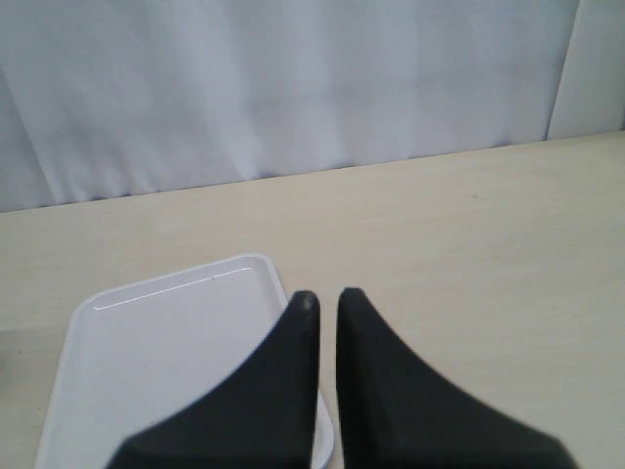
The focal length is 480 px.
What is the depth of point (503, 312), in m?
0.428
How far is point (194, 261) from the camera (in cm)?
55.4
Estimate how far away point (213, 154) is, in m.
0.704
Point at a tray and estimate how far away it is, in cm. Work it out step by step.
Position in the image: (155, 362)
Edges: (45, 420), (267, 257)
Size in the image = sqrt((267 - 45)^2 + (420 - 257)^2) = 275 px
Physical size: about 24.5 cm
Distance = focal length * physical size / size in the image = 480 * 24.5 / 275 = 42.8 cm
